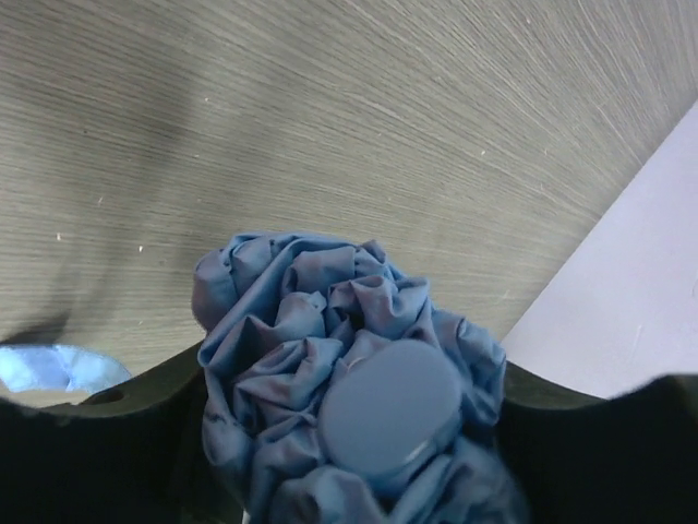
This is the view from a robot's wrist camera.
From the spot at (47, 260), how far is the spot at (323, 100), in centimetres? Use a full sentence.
The distance separating the spot at (47, 260) and the spot at (323, 100) is roughly 14.6 centimetres.
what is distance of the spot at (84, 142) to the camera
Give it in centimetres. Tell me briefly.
The scene depth at the spot at (84, 142) is 16.3 centimetres.
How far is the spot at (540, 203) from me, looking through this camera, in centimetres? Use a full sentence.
The camera is separated from the spot at (540, 203) by 44.6 centimetres.
